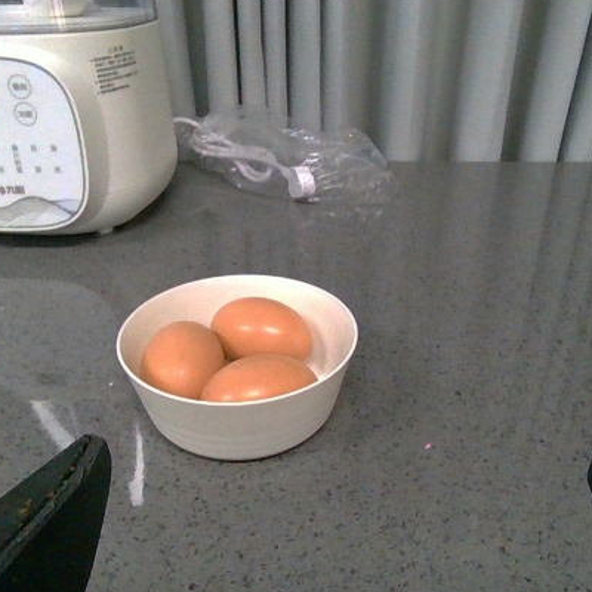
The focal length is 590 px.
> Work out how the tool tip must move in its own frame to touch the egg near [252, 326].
left 1.1 in, down 3.5 in, forward 7.6 in
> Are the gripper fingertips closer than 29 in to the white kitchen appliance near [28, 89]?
yes
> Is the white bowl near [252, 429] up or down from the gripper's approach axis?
down
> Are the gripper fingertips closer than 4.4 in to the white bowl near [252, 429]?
no
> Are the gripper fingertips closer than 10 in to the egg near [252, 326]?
yes
